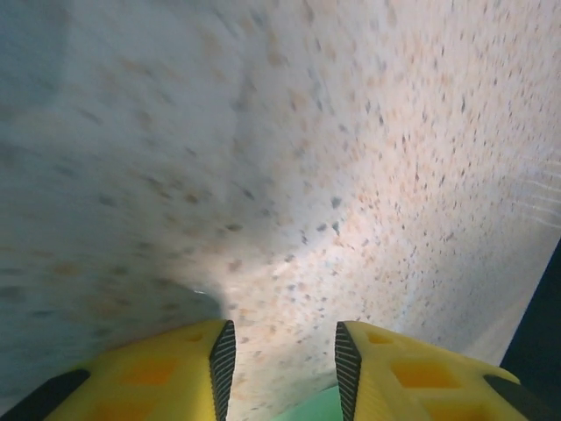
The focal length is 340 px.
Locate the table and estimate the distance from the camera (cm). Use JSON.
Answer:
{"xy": [264, 175], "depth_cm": 8.6}

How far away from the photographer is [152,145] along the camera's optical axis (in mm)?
65

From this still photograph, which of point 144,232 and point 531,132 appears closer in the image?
point 144,232

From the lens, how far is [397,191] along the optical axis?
0.429ft

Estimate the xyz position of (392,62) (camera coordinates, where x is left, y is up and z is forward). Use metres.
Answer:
(-0.034, 0.044, 0.102)

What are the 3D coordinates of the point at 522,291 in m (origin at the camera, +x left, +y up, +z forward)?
(-0.302, -0.102, 0.421)

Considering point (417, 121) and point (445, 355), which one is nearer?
point (445, 355)

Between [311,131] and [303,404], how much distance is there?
11.8 cm

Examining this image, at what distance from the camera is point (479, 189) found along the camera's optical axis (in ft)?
0.621

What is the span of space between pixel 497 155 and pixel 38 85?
0.209 meters

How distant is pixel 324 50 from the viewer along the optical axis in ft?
0.275

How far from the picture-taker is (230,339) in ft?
0.289

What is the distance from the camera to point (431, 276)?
0.190 meters

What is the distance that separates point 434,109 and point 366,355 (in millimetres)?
98

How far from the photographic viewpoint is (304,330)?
4.87 inches

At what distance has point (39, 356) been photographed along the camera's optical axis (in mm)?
66

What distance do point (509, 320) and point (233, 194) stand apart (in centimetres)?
49.4

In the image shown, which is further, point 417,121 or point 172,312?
point 417,121
